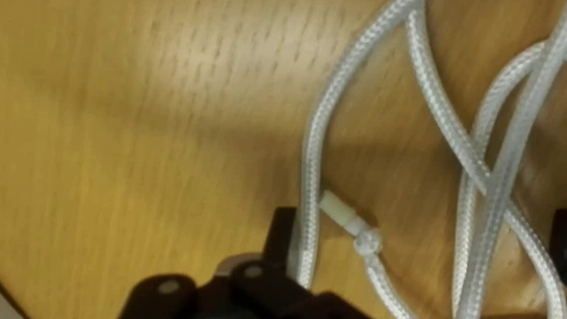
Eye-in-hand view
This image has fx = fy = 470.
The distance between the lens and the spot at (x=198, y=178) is 7 inches.
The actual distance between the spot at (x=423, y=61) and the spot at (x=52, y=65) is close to 5 inches.
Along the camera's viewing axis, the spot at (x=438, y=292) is 7 inches out.
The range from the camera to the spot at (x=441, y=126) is 6 inches.
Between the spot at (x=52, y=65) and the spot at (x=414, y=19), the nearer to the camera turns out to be the spot at (x=414, y=19).
